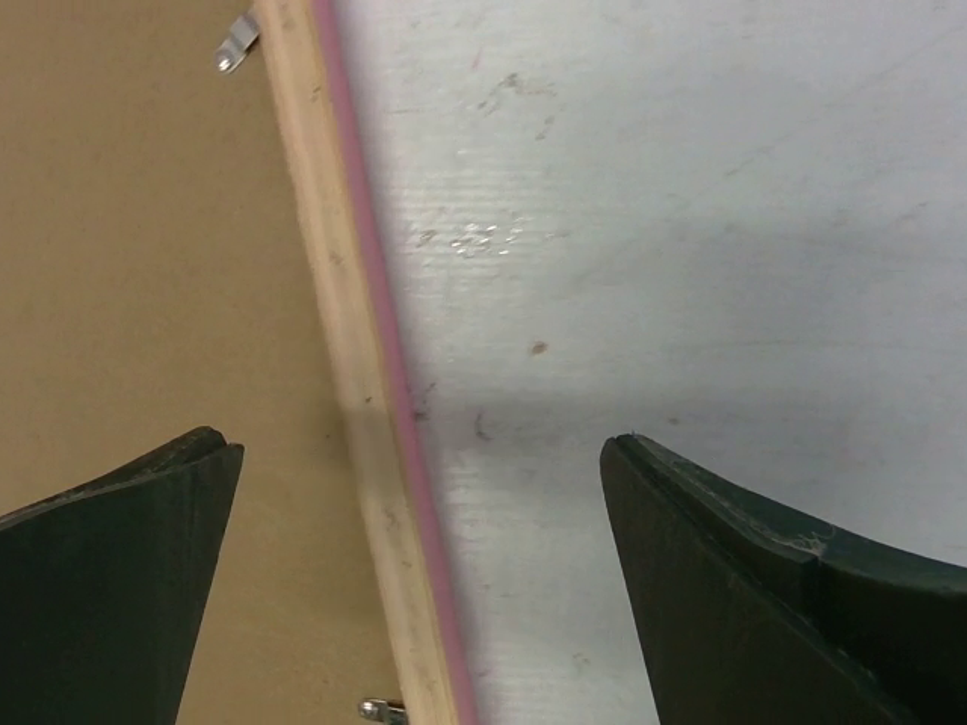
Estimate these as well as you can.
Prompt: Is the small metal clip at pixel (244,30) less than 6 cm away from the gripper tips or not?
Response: no

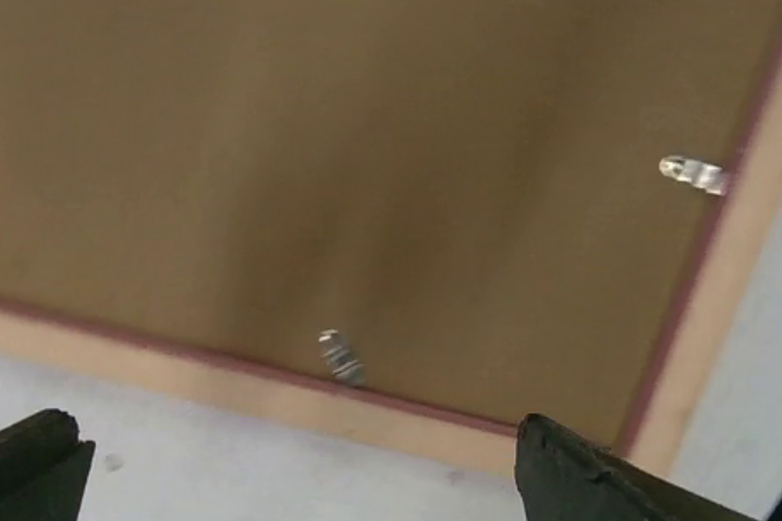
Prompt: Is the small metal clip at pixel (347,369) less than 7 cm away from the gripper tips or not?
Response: no

